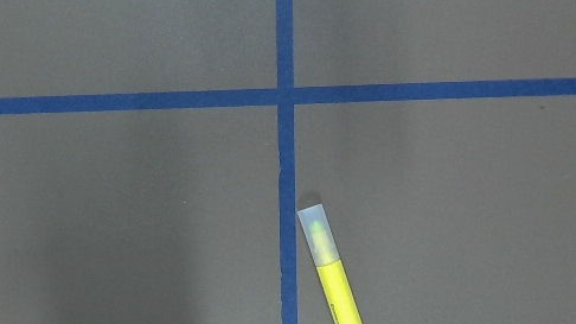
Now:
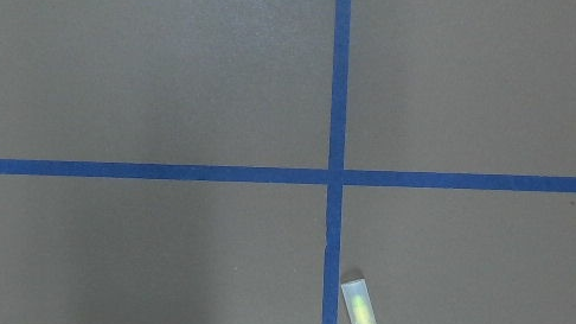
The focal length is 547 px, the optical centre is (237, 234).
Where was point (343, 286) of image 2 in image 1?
[300, 213]
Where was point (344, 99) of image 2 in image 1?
[290, 9]
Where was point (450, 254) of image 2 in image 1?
[413, 171]
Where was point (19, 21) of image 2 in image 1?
out of view
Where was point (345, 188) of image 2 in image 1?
[296, 107]
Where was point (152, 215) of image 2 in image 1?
[92, 150]
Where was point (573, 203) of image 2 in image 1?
[542, 108]
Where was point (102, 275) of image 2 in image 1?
[44, 218]
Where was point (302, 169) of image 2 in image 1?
[249, 89]
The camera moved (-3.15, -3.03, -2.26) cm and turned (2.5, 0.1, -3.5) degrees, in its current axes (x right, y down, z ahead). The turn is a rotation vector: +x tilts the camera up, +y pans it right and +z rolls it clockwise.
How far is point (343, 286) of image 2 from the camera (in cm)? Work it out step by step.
Match in image 1: (300, 213)
Lens distortion: small
With the camera's turn undone = (300, 213) rotated by (-2.5, -0.1, 3.5) degrees = (299, 241)
Parallax in y = 241 - 286 = -45 px
Pixels from centre = 241 - 234 = 7 px
Depth = (focal length × move down - pixels from centre × move ahead) / parallax = (547 × (-3.03) - 7 × (-2.26)) / (-45) = (-1657.41 - (-15.82)) / (-45) = -1641.59 / (-45) = 36.5 cm
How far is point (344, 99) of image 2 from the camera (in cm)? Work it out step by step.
Match in image 1: (290, 9)
Lens distortion: small
With the camera's turn undone = (290, 9) rotated by (-2.5, -0.1, 3.5) degrees = (301, 40)
Parallax in y = 40 - 99 = -59 px
Pixels from centre = 40 - 234 = -194 px
Depth = (focal length × move down - pixels from centre × move ahead) / parallax = (547 × (-3.03) - (-194) × (-2.26)) / (-59) = (-1657.41 - 438.44) / (-59) = -2095.85 / (-59) = 35.5 cm
